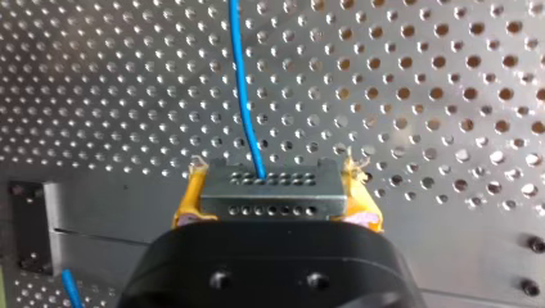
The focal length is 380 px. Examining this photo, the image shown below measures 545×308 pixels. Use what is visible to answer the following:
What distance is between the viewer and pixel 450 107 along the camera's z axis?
25.1 cm

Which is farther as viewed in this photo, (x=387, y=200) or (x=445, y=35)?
(x=387, y=200)

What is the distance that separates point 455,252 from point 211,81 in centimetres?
21.7

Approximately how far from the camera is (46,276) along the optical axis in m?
0.406

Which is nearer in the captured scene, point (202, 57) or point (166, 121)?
point (202, 57)

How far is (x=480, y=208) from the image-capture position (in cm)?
25.4

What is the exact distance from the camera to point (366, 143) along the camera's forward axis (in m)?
0.271

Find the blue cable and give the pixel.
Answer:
(241, 82)

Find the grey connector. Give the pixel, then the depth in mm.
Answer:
(269, 193), 112 mm

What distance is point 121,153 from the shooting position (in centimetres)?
34.5

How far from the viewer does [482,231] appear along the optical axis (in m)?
0.255

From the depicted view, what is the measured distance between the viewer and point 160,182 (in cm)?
33.7

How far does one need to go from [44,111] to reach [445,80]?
348mm

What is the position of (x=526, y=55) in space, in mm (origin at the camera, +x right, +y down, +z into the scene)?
(153, -61, 230)

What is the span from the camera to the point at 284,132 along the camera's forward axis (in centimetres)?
29.0

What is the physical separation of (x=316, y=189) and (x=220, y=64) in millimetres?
210

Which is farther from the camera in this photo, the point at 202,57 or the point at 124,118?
the point at 124,118

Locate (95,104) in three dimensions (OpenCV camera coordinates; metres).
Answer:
(-0.157, -0.048, 0.345)
